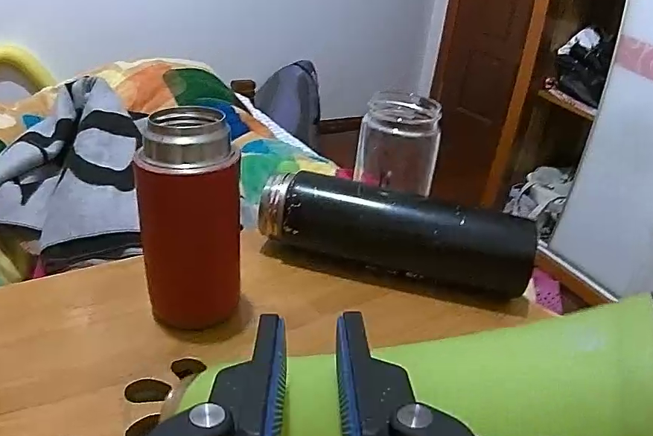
(1) Suppose the green cup gets carried past the red bottle at 188,223 to its far side. Would it go right or left across the image?
Solution: Left.
(2) Picture a shutter sliding down over the image from the top. Which gets covered first: the black bottle at 403,235 or the green cup?
Solution: The black bottle.
(3) After rotating the image 360 degrees, does the green cup appear to the left of the red bottle at 188,223?
Solution: No.
(4) Moving the green cup and the red bottle at 188,223 only sideways so that one eclipses the other as seen from the camera, which gets eclipsed, the red bottle at 188,223 or the green cup?
Solution: The red bottle.
(5) Tearing strips off a print of this image starting at its top, which of the black bottle at 403,235 or the green cup is torn away first?
Solution: The black bottle.
